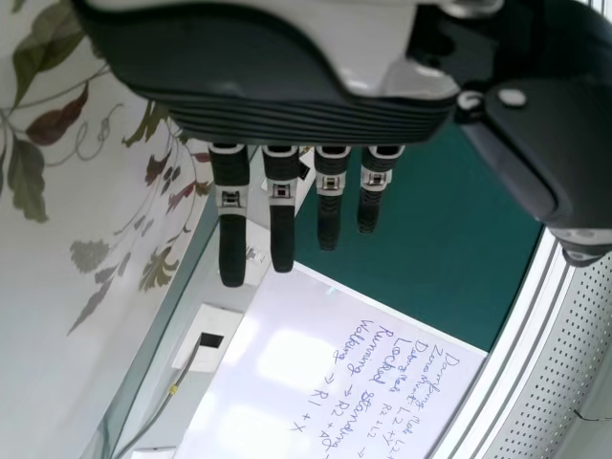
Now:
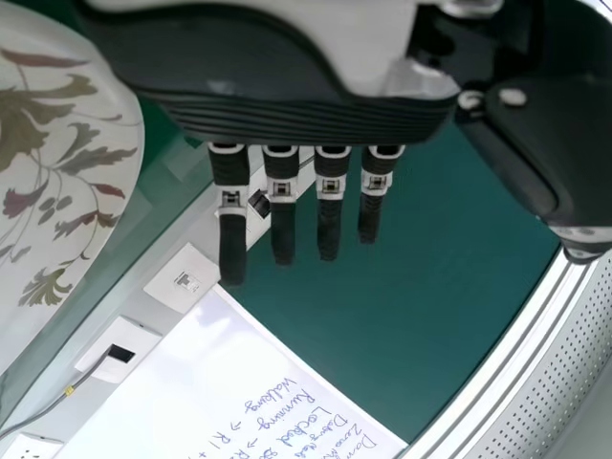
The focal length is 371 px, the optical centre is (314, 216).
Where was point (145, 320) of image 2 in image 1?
[225, 302]
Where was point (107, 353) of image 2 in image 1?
[199, 343]
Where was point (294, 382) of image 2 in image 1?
[371, 322]
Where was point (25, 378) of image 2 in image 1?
[129, 389]
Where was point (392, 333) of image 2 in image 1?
[443, 253]
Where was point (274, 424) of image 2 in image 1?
[364, 366]
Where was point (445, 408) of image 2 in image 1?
[509, 311]
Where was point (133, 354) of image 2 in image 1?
[221, 337]
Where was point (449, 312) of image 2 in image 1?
[488, 222]
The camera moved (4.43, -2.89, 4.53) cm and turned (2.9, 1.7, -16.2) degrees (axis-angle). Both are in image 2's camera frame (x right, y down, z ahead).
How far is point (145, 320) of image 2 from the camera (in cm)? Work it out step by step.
In image 1: (225, 302)
Lens distortion: too large to triangulate
Estimated depth ≈ 40.1 cm
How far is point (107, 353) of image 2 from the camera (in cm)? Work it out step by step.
In image 1: (199, 343)
Lens distortion: too large to triangulate
Estimated depth ≈ 37.4 cm
